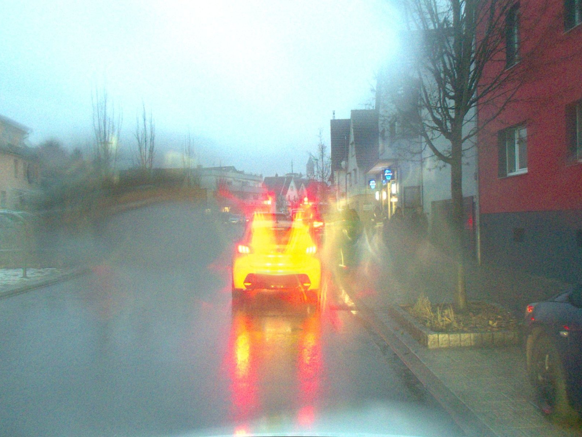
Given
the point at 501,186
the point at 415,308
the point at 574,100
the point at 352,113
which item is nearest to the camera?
the point at 415,308

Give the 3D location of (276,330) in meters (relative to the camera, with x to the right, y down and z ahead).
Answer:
(-0.25, 1.89, 10.42)

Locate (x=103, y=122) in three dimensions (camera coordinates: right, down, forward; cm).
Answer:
(-729, -356, 2276)

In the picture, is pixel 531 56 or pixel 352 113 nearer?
pixel 531 56

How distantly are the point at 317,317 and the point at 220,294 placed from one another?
1.76 metres

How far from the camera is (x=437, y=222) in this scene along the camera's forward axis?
22.2m

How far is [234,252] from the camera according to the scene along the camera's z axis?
10.3 metres

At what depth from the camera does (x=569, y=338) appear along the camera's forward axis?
406 cm

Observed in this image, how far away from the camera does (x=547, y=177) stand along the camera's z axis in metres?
13.0

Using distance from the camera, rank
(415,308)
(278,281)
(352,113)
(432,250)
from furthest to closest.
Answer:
(352,113), (432,250), (278,281), (415,308)

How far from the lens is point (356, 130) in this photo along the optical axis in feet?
167

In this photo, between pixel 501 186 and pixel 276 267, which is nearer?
pixel 276 267

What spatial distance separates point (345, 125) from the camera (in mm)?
64484

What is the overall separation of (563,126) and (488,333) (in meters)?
6.98

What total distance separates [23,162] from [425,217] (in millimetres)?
43627

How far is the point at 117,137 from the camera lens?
75.6 ft

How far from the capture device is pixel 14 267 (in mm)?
15446

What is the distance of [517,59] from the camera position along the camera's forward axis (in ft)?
24.7

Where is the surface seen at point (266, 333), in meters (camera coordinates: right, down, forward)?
(-0.43, 1.93, 10.36)

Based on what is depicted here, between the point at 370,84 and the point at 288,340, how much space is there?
14.8 feet

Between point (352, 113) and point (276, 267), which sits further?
point (352, 113)

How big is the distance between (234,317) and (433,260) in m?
9.83

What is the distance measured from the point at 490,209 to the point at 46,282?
11561mm
